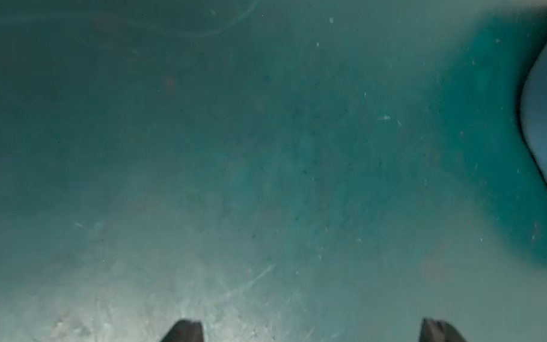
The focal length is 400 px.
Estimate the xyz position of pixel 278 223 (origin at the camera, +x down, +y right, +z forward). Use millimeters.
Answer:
(23, 4, 200)

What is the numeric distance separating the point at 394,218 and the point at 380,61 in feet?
0.278

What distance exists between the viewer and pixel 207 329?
0.191m

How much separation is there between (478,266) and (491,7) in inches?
6.50

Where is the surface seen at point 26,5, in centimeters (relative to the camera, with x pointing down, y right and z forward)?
(-5.6, -8.7, 14.8)

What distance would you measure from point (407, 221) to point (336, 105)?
8.1cm

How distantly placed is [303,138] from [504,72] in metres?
0.166

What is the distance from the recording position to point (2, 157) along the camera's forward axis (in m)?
0.152

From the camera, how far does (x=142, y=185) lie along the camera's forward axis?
17.2cm

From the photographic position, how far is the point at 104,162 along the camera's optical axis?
6.50 inches

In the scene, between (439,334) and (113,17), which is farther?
(113,17)

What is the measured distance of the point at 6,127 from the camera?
5.94 inches

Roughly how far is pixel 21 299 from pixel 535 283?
324mm

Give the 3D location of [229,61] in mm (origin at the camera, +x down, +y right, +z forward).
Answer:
(-47, -19, 180)

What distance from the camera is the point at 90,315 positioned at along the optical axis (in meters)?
0.171

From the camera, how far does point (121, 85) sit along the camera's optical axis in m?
0.164

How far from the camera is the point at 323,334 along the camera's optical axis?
0.717 ft

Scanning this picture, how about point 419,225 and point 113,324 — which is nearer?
point 113,324

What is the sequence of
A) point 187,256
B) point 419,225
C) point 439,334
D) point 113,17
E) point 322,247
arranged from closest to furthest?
1. point 439,334
2. point 113,17
3. point 187,256
4. point 322,247
5. point 419,225

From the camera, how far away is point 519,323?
0.964 feet

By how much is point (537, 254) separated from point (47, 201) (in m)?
0.319

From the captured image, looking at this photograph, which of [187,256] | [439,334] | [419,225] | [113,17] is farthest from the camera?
[419,225]
